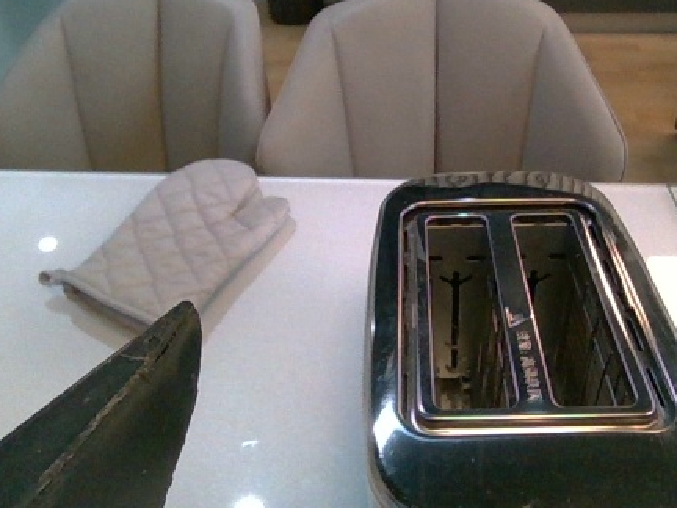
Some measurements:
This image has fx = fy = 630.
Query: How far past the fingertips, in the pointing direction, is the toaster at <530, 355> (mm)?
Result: Counting only the direction the gripper points, the toaster at <530, 355> is ahead of the jaw tips by 151 mm.
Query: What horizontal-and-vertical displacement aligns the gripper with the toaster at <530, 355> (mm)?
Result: Relative to where the gripper currently aims, the toaster at <530, 355> lies 54 mm right and 157 mm down.
